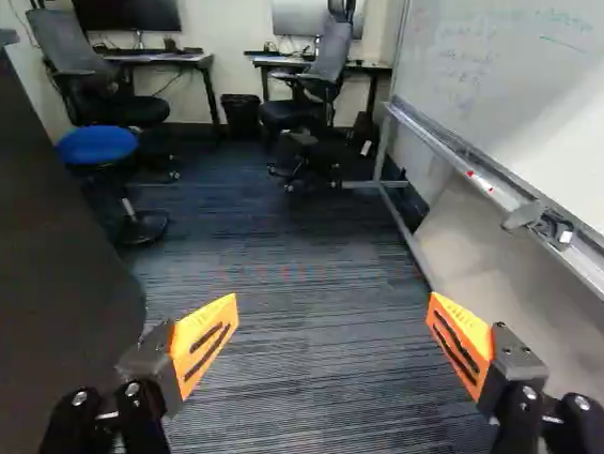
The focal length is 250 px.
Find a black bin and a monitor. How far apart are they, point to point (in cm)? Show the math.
Black bin: at (239, 107), depth ≈ 259.1 cm
Monitor: at (109, 3), depth ≈ 198.9 cm
Gap across the image ≈ 105.5 cm
Depth gap = 259.1 − 198.9 = 60.2 cm
Distance = √(gap across the image² + depth gap²) = √(105.5² + 60.2²) = 121.5 cm
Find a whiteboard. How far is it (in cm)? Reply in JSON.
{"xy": [537, 65], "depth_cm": 64.7}
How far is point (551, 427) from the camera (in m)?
0.099
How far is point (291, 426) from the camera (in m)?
0.842
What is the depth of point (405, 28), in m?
1.371
